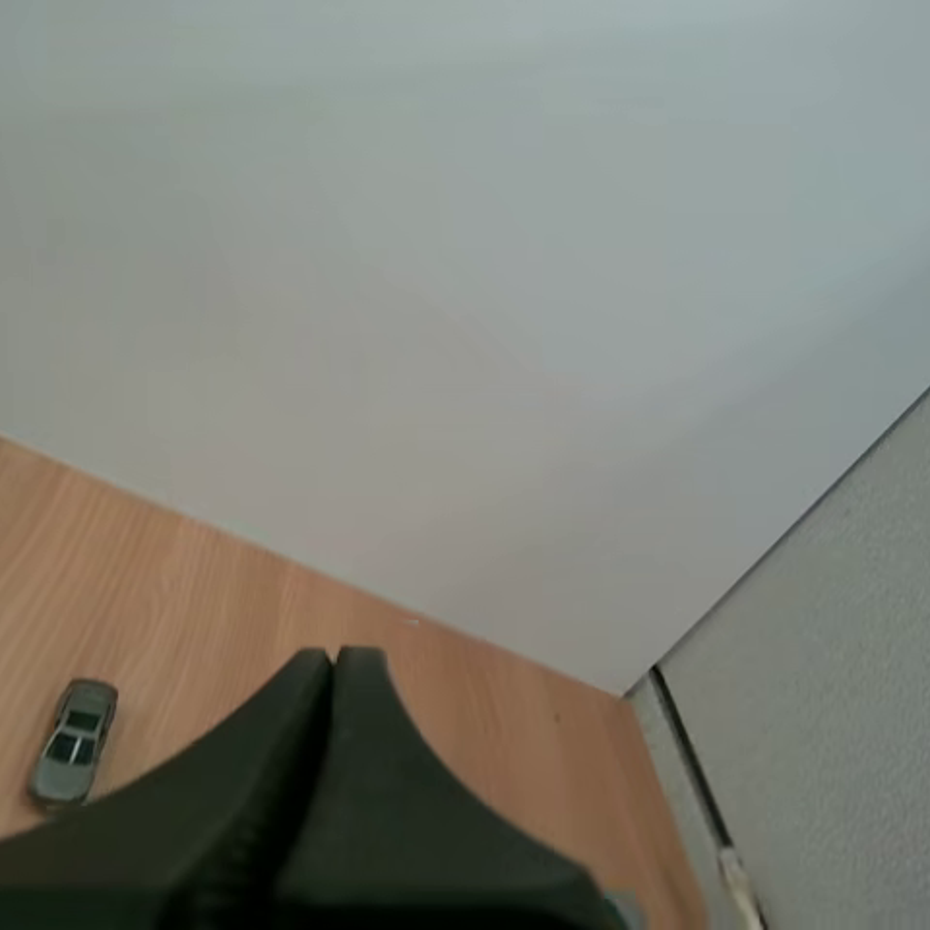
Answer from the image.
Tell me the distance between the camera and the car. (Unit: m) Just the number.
0.335
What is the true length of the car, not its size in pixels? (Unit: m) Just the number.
0.061
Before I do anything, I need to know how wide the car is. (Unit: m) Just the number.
0.023
